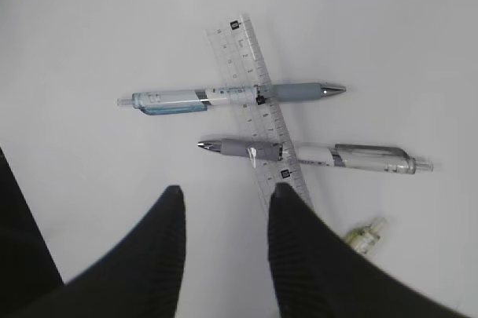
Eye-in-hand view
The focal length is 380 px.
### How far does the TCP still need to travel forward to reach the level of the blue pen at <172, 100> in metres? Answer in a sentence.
The forward offset of the blue pen at <172, 100> from the gripper's fingertips along the gripper's pointing direction is 0.136 metres.

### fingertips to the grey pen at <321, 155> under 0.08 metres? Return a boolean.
False

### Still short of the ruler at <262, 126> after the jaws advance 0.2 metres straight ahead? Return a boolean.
False

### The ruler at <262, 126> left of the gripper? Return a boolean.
False

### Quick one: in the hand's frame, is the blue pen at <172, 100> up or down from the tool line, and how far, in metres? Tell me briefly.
Shift 0.023 metres down.

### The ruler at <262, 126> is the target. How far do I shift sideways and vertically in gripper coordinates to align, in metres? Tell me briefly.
The gripper should go 0.027 metres right and 0.039 metres down.

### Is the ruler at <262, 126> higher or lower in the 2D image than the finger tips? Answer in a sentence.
The ruler at <262, 126> is higher in the 2D image.

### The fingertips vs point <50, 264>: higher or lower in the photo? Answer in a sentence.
The fingertips are higher in the photo.

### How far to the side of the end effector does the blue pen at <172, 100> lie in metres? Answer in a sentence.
The lateral shift required before the jaws line up with the blue pen at <172, 100> is 0.032 metres left.

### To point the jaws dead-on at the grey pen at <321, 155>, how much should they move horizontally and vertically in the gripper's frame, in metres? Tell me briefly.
Shift 0.066 metres right and 0.056 metres down.

